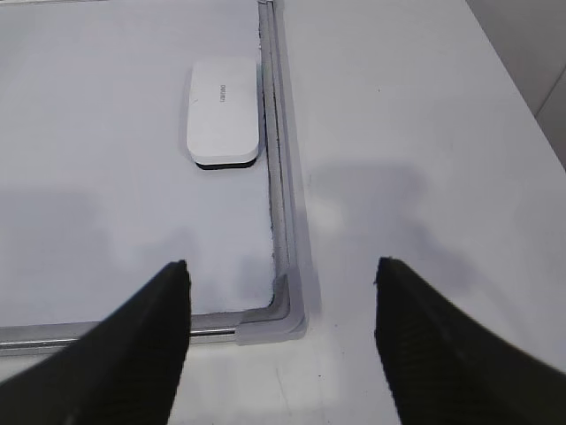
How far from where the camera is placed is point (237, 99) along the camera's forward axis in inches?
15.39

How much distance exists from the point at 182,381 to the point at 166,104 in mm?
260

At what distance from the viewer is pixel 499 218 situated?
0.355m

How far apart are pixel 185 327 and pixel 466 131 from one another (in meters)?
0.371

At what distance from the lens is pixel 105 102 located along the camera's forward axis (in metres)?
0.430

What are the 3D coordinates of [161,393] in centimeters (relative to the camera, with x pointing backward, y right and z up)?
(-9.3, -2.6, -4.2)

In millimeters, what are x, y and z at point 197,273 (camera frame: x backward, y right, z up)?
(-323, -65, -57)

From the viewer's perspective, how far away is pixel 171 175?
37.6 cm

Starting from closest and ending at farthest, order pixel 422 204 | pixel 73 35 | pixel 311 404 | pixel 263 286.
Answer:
1. pixel 311 404
2. pixel 263 286
3. pixel 422 204
4. pixel 73 35

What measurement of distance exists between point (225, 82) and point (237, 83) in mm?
11

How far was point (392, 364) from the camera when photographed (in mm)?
107

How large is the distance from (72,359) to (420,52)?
484mm

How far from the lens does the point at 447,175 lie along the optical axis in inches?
14.99

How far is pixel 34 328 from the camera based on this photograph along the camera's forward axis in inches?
11.66

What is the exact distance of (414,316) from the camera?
0.095m

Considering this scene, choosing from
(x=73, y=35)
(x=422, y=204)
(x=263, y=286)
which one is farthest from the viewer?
(x=73, y=35)

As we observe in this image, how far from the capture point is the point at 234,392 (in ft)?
0.913

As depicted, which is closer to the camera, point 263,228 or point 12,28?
point 263,228

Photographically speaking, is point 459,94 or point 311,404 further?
point 459,94

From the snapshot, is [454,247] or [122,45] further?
[122,45]

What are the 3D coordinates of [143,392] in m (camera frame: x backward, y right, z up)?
(-0.083, -0.027, -0.037)

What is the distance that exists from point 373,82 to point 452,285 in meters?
0.228

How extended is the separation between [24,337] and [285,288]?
175 millimetres
